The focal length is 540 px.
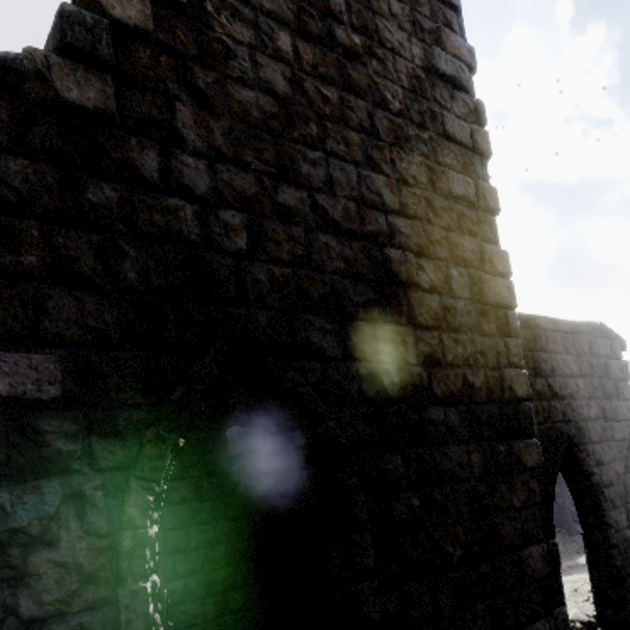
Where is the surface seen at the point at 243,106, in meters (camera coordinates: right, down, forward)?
(-0.61, -1.78, 5.15)

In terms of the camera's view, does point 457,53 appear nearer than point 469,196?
No

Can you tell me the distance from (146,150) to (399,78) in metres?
3.62

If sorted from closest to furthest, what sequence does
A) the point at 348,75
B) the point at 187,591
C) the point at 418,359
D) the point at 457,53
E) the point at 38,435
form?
the point at 38,435
the point at 418,359
the point at 348,75
the point at 457,53
the point at 187,591

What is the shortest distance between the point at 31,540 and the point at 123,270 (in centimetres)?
187

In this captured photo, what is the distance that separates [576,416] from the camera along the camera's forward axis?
9.47m

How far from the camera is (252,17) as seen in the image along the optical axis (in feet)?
18.2

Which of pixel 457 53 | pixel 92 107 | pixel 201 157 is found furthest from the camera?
pixel 457 53

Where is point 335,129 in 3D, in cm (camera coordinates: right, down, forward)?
(22, -181, 583)

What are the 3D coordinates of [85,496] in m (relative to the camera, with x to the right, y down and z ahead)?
(-1.44, 1.16, 3.33)

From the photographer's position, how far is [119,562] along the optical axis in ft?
10.7

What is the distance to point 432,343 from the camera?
581 centimetres

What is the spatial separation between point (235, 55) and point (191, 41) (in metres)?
0.42

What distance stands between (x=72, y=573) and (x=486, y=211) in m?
6.19

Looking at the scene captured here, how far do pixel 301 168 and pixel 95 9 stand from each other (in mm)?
1947

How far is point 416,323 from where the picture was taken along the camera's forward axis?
5753 mm

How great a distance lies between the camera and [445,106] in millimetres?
7285

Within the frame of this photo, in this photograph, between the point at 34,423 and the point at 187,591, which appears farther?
the point at 187,591

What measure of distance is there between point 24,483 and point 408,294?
13.0 feet

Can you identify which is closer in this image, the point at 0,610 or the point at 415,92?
the point at 0,610

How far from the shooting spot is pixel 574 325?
10246 mm

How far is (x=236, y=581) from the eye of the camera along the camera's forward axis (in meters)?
9.33

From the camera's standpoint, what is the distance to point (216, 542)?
934 cm
